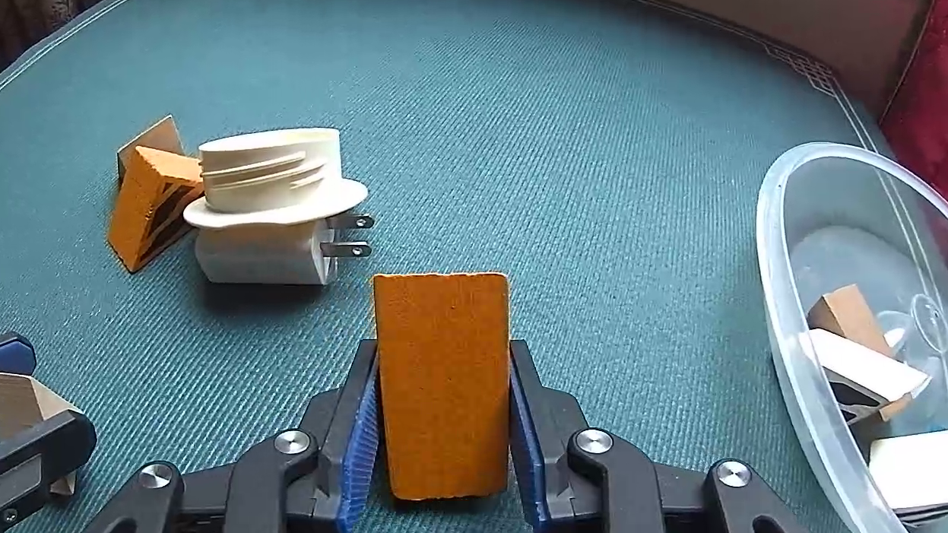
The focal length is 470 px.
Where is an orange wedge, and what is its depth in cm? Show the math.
Location: (442, 382)
Edge pixels: (379, 388), (509, 385)
Apparent size = sqrt((509 - 379)^2 + (388 - 385)^2) = 130 px
Real size ≈ 3.0 cm
Depth = focal length * real size / apparent size = 470 * 3.0 / 130 = 10.8 cm
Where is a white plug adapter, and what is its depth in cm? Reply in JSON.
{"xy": [267, 255], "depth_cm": 13.8}
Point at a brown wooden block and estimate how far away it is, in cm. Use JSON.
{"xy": [844, 317], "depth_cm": 13.4}
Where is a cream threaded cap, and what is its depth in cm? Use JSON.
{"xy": [274, 183], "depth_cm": 13.3}
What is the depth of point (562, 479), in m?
0.07
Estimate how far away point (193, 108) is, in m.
0.23
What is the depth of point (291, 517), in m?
0.06
